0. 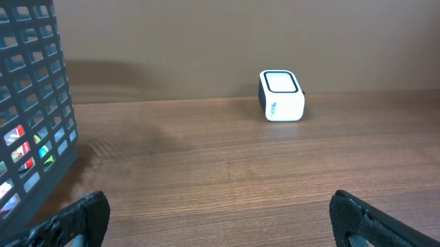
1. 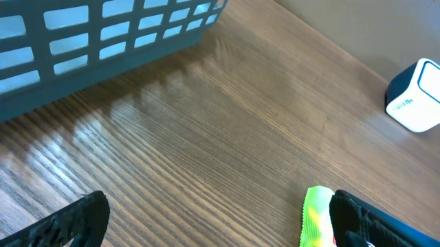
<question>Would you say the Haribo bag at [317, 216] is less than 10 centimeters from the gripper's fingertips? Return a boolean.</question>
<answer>False</answer>
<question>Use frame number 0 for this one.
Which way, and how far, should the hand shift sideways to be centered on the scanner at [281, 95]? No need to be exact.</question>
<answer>Right 14 centimeters</answer>
